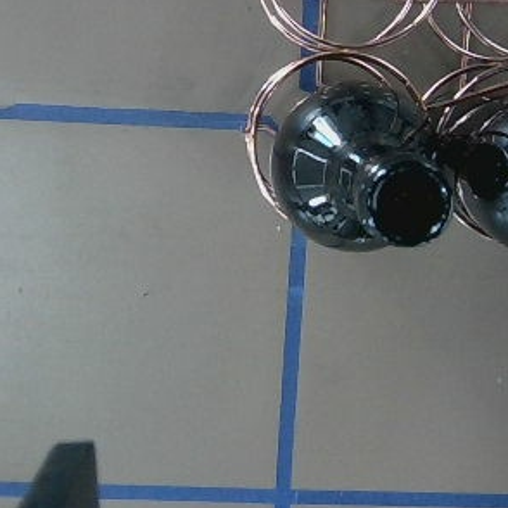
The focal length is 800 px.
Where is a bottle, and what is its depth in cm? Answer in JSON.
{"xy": [360, 180], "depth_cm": 24.5}
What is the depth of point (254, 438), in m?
0.505
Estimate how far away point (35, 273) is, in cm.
48.5
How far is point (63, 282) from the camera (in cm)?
48.7
